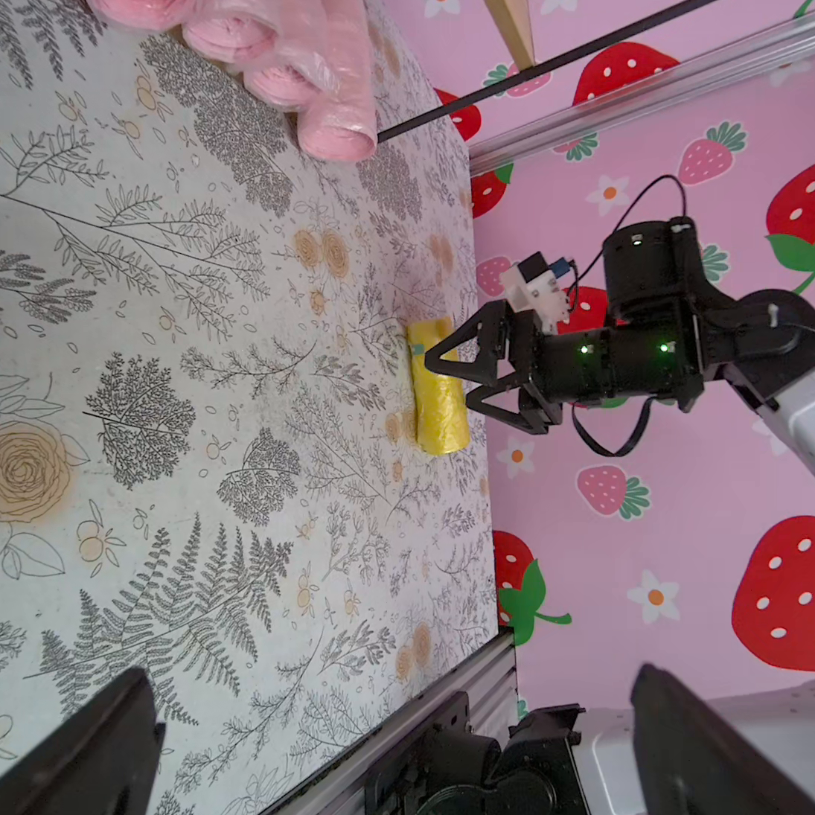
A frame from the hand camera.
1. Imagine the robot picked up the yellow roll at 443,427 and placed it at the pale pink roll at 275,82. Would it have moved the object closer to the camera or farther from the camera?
closer
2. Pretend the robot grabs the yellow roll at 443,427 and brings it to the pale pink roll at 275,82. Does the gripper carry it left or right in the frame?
left
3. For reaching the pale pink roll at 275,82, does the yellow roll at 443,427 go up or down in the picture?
up
